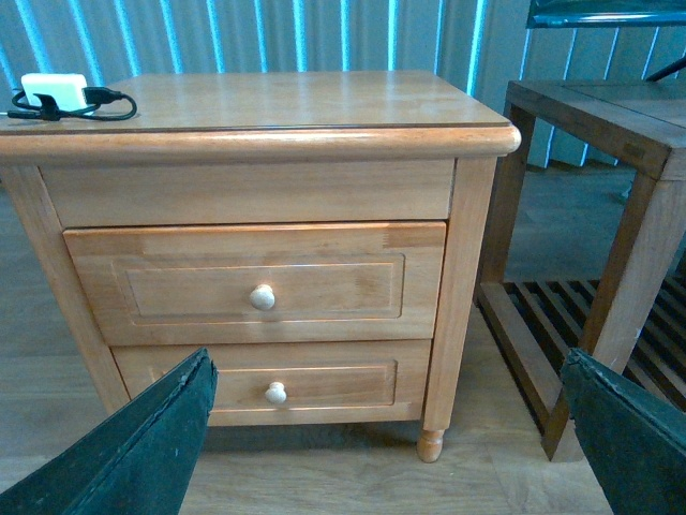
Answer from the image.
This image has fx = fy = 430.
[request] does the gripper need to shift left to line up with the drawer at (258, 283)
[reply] Yes
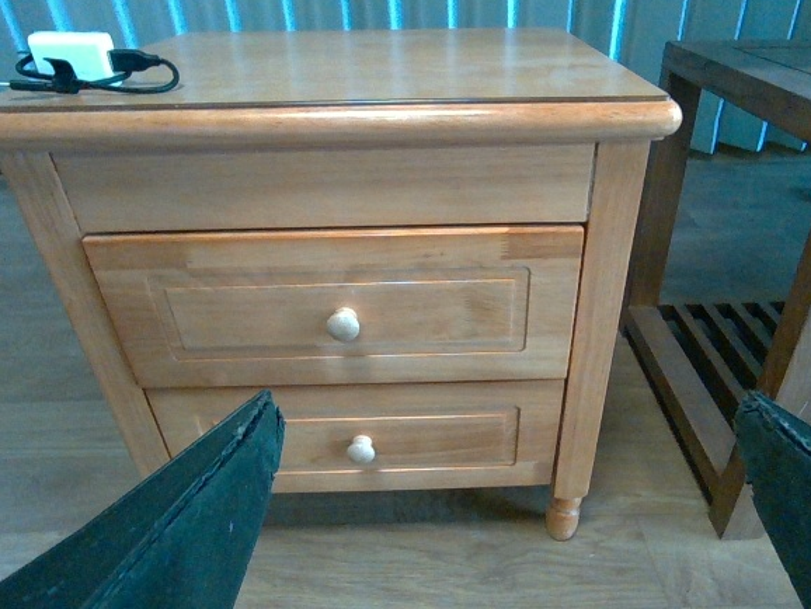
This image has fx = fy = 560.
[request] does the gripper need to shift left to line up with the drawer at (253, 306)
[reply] Yes
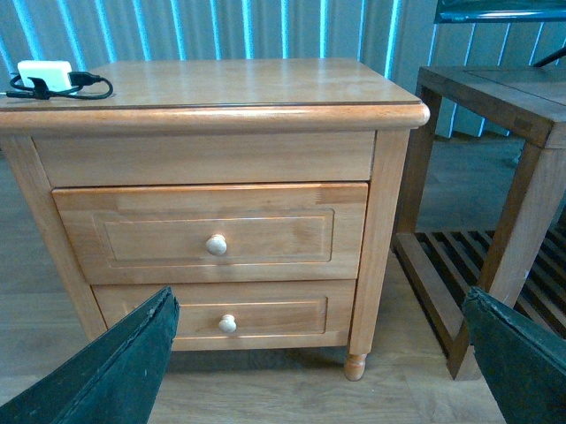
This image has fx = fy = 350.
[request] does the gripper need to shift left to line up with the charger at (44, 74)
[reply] Yes
